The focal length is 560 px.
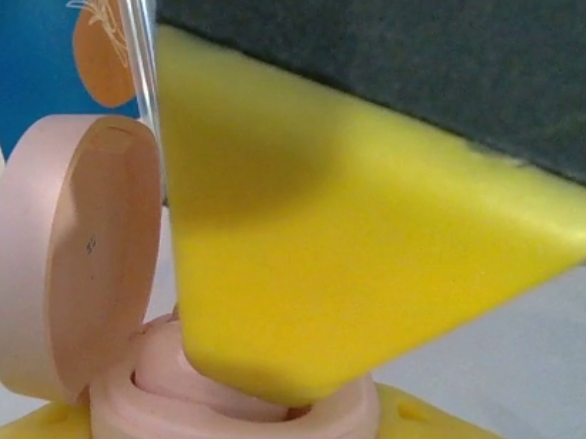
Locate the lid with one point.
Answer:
(64, 261)

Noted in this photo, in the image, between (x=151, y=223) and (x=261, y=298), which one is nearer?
(x=261, y=298)

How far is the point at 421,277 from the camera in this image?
43mm

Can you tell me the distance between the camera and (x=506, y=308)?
56.8 cm

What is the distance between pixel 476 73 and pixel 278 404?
0.04 metres

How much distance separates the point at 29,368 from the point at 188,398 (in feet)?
0.06

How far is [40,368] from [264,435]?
0.03 m

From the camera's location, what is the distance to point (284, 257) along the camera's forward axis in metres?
0.04

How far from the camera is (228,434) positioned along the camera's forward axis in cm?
6.1

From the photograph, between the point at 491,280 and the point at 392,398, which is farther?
the point at 392,398

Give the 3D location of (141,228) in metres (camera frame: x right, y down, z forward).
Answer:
(-0.028, 0.002, 0.101)

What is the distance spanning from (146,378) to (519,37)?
0.183ft

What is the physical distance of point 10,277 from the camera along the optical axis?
5.7cm

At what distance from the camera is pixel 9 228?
0.187 ft

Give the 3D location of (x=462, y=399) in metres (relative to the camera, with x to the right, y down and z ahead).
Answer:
(0.133, 0.143, 0.462)

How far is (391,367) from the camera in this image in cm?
50.1

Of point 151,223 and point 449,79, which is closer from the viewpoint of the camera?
point 449,79

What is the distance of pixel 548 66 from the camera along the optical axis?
0.04m
